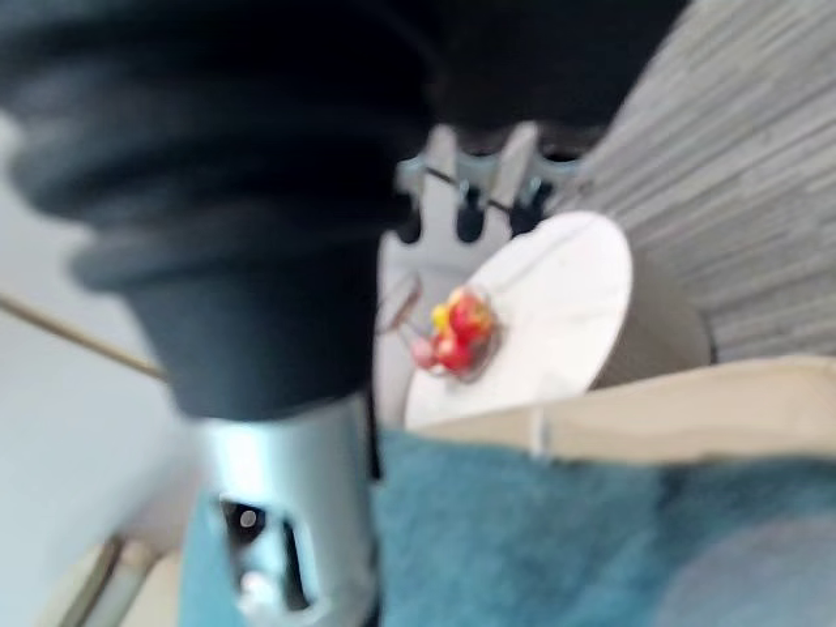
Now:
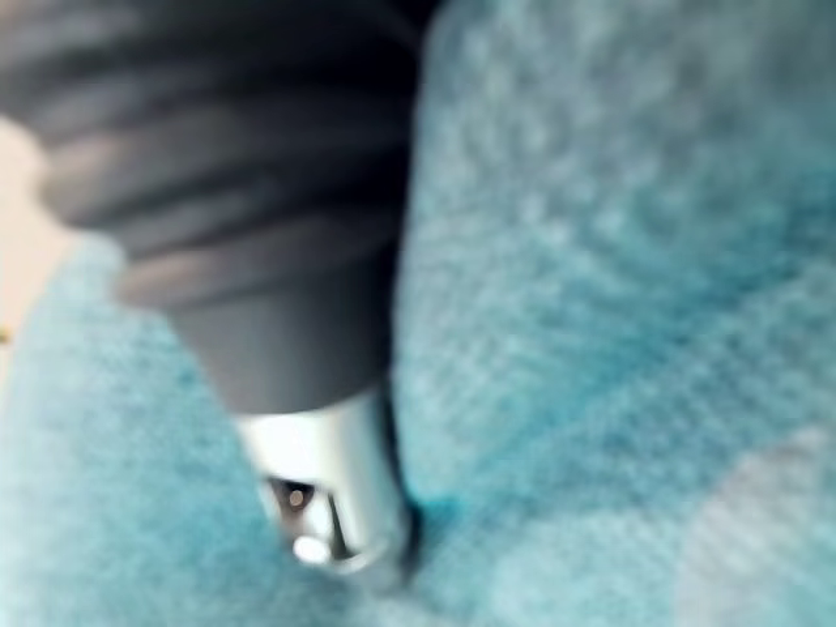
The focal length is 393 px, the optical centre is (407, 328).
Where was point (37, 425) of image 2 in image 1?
out of view
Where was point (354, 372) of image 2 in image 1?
on the gripper
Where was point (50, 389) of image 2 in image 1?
out of view
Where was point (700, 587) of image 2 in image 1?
out of view
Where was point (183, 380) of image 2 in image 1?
out of view
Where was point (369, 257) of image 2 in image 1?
on the gripper
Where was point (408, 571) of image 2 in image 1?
out of view
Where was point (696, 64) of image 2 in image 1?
out of view
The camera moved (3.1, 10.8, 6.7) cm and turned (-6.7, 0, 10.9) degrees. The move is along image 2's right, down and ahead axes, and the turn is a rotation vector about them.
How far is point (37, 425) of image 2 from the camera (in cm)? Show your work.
In image 1: out of view, so can't triangulate
Depth ≈ 7.8 cm
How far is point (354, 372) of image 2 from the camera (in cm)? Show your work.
In image 1: it moves with the camera, so can't triangulate
Depth ≈ 6.2 cm
